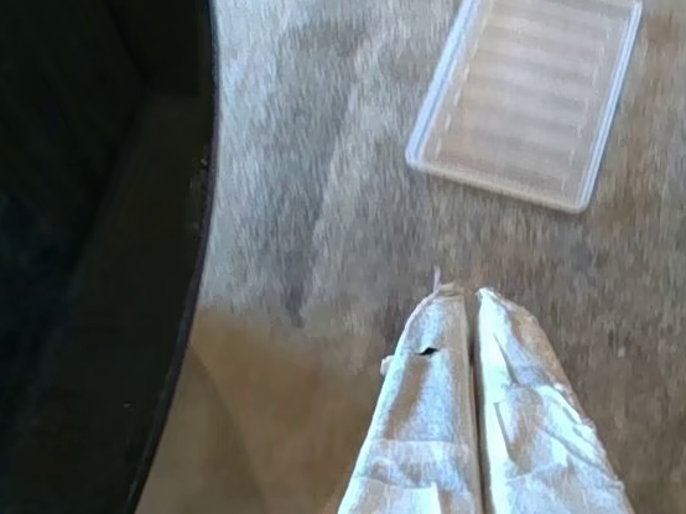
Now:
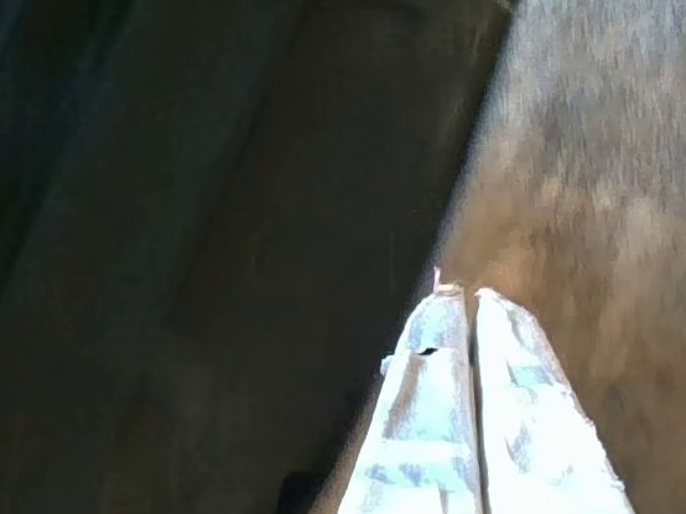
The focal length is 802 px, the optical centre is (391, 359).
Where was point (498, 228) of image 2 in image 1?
[360, 421]
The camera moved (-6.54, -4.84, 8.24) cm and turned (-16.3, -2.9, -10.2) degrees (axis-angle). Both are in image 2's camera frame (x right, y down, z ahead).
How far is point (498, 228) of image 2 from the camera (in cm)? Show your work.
Match in image 1: (360, 421)
Lens distortion: small
With the camera's turn undone = (360, 421) rotated by (16.3, 2.9, 10.2) degrees = (410, 189)
Shift in x = 410 - 498 = -88 px
Pixels from centre = 410 - 391 = 19 px
Depth = (focal length * move right - pixels from centre * move ahead) / shift = (802 * (-6.54) - 19 * 8.24) / (-88) = (-5245.08 - 156.56) / (-88) = -5401.64 / (-88) = 61.4 cm
